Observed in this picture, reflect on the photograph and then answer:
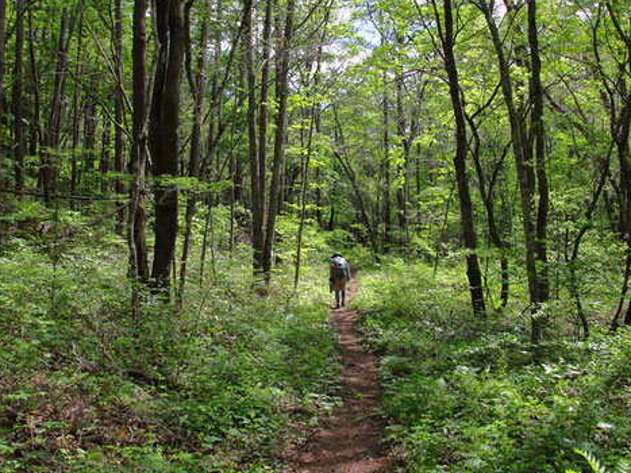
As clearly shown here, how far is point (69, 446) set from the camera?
3840 mm

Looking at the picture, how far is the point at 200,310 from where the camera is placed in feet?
23.5

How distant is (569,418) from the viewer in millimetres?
4163

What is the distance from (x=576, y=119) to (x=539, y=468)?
920cm

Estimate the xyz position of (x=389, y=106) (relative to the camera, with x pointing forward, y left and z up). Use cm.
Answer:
(2328, -395, 689)

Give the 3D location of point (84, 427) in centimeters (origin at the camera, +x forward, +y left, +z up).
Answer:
(406, 196, -163)

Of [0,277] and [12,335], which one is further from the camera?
[0,277]

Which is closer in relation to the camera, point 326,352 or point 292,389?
point 292,389

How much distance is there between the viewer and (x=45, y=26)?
16.2 meters

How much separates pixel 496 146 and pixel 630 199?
9768 mm

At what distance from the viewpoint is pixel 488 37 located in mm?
10868

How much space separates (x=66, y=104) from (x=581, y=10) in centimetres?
2418

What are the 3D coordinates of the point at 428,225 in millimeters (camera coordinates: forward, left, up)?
(19299, -4975, 510)

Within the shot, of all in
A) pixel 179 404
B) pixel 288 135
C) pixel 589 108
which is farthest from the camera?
pixel 288 135

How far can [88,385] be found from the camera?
4529mm

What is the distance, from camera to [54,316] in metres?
5.85

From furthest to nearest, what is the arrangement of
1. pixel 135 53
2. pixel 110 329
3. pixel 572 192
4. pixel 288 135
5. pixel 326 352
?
pixel 288 135
pixel 572 192
pixel 326 352
pixel 135 53
pixel 110 329

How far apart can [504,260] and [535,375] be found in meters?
5.57

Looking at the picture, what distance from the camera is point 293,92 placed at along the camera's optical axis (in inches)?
664

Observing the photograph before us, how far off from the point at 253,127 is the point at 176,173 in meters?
6.06

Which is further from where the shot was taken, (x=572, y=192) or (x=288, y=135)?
(x=288, y=135)

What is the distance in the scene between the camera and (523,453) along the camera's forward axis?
3.87 m

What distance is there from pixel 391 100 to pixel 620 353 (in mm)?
17097
